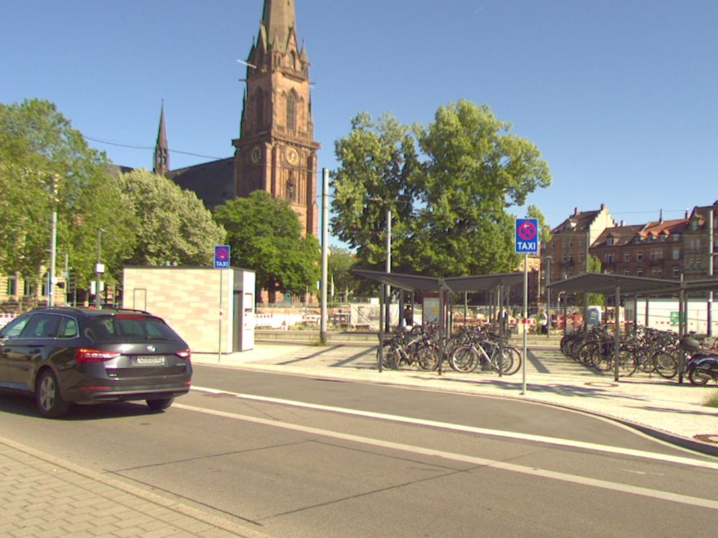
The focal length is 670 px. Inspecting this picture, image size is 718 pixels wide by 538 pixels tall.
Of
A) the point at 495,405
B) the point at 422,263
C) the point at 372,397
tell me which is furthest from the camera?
the point at 422,263

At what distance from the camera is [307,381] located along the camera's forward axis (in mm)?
14681

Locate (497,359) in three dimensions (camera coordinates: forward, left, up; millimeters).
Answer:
(16770, -3539, -2246)

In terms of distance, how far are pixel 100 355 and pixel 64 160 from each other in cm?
6153

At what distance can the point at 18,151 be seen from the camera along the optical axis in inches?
2625

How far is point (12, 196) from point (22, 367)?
58.3m

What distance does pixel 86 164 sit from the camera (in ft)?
216

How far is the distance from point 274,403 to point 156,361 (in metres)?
2.84

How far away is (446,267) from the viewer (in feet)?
187

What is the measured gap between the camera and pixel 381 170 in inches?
2547

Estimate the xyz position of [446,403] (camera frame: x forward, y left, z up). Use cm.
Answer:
(1115, -149, -221)

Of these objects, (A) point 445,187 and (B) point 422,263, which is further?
(B) point 422,263

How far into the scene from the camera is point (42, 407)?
912 cm

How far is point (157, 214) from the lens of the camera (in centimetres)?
7282

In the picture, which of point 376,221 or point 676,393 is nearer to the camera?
point 676,393

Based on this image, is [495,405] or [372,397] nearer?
[495,405]

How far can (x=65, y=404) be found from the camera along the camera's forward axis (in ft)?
29.3

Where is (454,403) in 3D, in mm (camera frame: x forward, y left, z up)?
(11098, -1617, -2203)

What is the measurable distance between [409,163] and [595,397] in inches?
2177

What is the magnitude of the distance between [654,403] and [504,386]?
126 inches

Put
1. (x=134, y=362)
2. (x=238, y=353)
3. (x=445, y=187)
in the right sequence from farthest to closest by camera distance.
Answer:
(x=445, y=187), (x=238, y=353), (x=134, y=362)

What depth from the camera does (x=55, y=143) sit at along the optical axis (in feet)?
228

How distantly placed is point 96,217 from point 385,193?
27.8m
